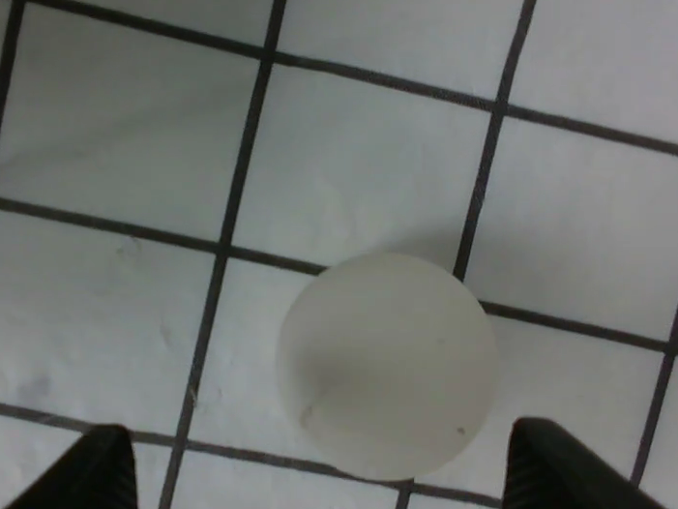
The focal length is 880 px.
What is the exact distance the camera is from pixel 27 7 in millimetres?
163

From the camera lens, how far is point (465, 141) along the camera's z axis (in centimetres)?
17.8

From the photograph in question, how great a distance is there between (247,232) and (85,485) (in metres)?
0.084

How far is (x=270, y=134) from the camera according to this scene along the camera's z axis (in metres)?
0.172

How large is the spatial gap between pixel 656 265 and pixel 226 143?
9.2cm

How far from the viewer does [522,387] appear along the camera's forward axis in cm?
18.5

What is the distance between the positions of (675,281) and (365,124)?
0.240 feet

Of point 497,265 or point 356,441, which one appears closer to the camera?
point 356,441

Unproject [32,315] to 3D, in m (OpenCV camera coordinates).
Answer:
(-0.060, 0.012, 0.169)

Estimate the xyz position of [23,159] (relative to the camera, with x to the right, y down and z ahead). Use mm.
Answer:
(-60, -18, 166)

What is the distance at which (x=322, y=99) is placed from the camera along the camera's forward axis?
173mm

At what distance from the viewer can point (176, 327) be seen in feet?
0.568

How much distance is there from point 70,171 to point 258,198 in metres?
0.037

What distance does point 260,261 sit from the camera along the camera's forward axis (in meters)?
0.174

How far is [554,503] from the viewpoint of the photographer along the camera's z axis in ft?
0.323

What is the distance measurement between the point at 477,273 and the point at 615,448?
0.049 metres

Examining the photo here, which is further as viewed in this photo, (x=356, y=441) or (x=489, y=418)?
(x=489, y=418)

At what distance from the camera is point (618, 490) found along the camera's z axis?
0.309ft

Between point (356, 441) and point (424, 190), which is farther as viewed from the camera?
point (424, 190)

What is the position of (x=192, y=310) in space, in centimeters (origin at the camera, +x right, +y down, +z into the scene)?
(-2.9, 1.1, 17.3)

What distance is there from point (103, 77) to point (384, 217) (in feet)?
0.201
